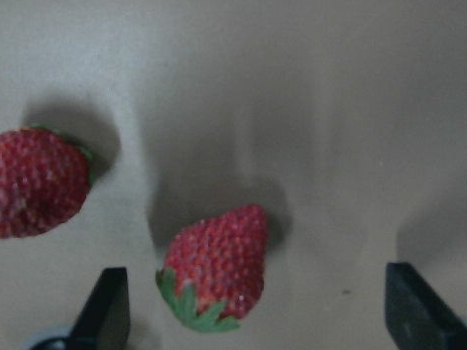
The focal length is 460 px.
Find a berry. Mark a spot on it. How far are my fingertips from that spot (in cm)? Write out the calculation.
Where the fingertips would meet: at (254, 279), depth ≈ 16.0 cm
Berry: at (210, 281), depth ≈ 12.7 cm
Ahead = object depth - fingertip depth = 12.7 - 16.0 = -3.3 cm
Right of the fingertips ≈ -1.5 cm
Down from the fingertips ≈ -1.2 cm
Total distance = √(ahead² + right² + down²) = √((-3.3)² + (-1.5)² + (-1.2)²) = 3.8 cm
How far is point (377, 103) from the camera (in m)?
0.130
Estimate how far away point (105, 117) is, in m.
0.140
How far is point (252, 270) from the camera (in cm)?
13.2
